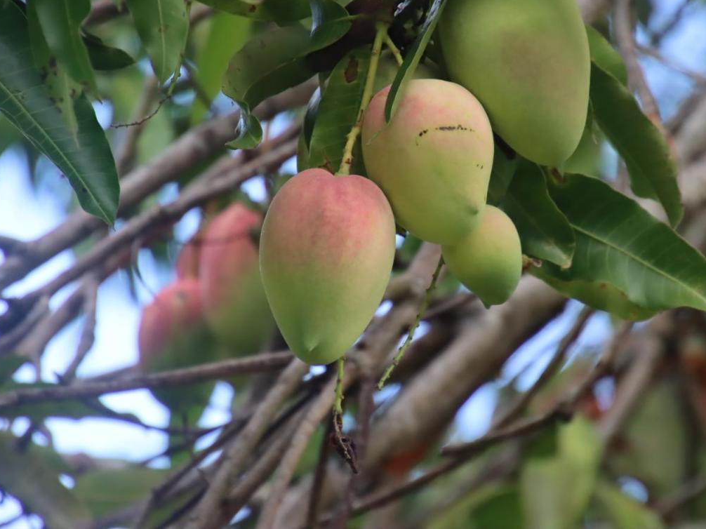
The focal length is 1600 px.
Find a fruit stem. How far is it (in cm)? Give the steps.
Location: (363, 99)
Edges: (342, 175), (385, 22)
Size in the image = √((385 − 342)² + (175 − 22)²) = 159 px
Actual size ≈ 8.7 cm
Depth = focal length × actual size ÷ size in the image = 1600 × 8.7 ÷ 159 = 87.5 cm
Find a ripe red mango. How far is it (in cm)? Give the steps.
Location: (327, 261)
Edges: (316, 363), (334, 177)
Size in the image = √((334 − 316)² + (363 − 177)²) = 187 px
Actual size ≈ 9.6 cm
Depth = focal length × actual size ÷ size in the image = 1600 × 9.6 ÷ 187 = 82.1 cm
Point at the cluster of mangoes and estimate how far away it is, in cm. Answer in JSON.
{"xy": [436, 158], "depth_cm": 82.5}
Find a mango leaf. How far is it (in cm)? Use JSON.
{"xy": [627, 255], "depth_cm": 100.4}
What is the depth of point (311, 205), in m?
0.82
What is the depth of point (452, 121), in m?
0.83
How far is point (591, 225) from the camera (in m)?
1.01
